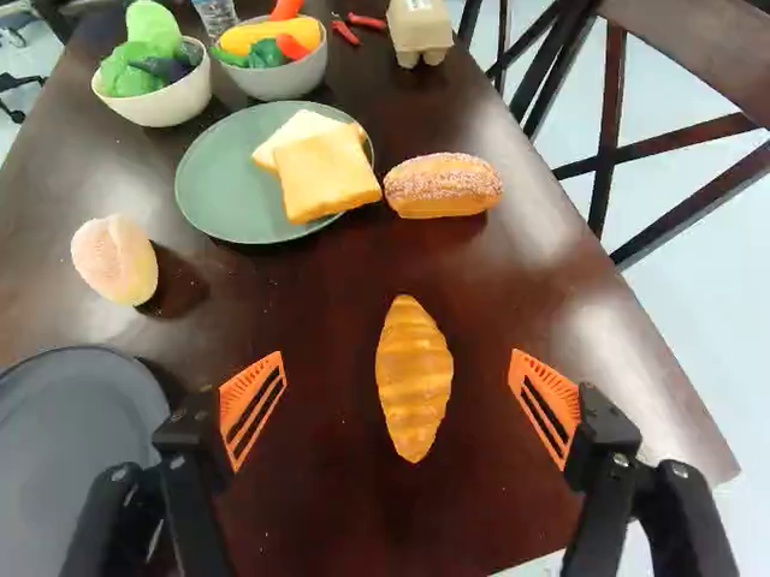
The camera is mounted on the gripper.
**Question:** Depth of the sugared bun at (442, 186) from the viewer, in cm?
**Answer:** 30.5 centimetres

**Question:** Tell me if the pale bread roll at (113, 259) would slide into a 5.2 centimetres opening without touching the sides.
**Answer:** no

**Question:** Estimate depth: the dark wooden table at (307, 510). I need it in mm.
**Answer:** 226 millimetres

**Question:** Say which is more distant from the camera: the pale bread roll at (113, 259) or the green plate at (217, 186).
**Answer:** the green plate

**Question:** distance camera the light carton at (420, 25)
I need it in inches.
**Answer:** 17.4 inches

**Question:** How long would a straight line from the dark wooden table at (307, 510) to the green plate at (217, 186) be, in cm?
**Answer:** 37.6 centimetres

